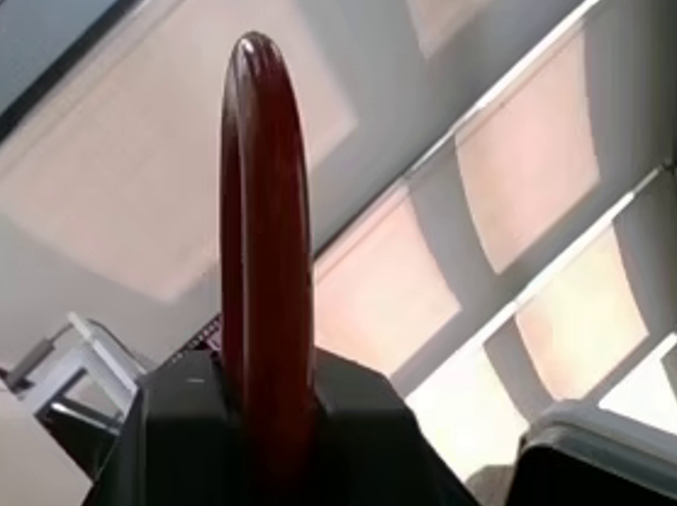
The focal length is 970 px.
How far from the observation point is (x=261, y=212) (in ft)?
0.24

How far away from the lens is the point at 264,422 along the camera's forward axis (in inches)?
2.96

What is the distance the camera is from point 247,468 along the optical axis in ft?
0.23

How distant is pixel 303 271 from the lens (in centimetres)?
7.6

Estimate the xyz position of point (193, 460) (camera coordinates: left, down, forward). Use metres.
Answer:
(0.011, 0.015, 0.069)

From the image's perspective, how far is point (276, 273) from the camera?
2.96 inches

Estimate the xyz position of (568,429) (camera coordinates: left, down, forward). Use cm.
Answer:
(-5.0, 4.0, 22.4)

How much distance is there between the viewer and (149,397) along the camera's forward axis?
7.6 cm

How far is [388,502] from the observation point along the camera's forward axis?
0.07 meters

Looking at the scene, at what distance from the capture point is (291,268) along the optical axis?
7.5 cm

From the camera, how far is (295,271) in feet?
0.25
